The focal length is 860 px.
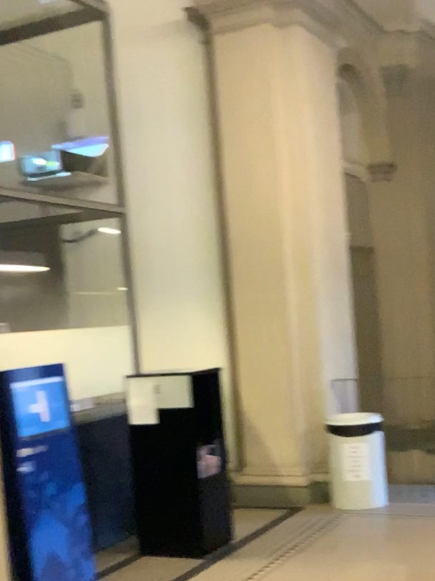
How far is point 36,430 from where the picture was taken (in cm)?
437

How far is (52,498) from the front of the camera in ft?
14.6

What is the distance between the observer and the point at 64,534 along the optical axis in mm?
4474

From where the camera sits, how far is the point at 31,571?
14.4 feet

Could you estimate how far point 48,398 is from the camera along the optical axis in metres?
4.45
